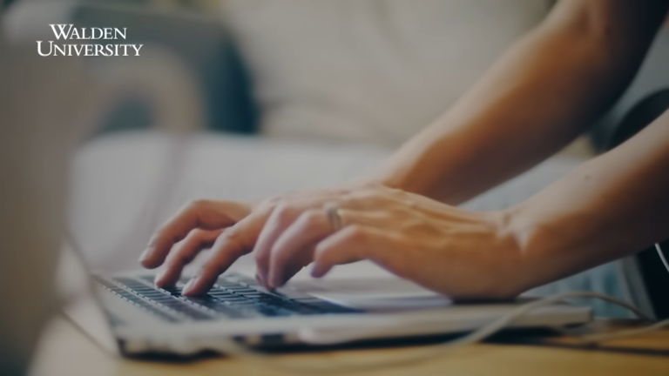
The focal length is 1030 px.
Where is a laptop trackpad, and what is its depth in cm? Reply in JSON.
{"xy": [372, 293], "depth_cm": 53.2}
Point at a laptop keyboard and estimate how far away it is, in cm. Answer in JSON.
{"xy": [216, 300], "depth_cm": 50.2}
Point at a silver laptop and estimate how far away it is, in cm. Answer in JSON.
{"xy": [268, 311], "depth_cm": 47.3}
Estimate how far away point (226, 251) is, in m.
0.514
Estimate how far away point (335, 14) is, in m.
0.720
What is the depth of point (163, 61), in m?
0.572
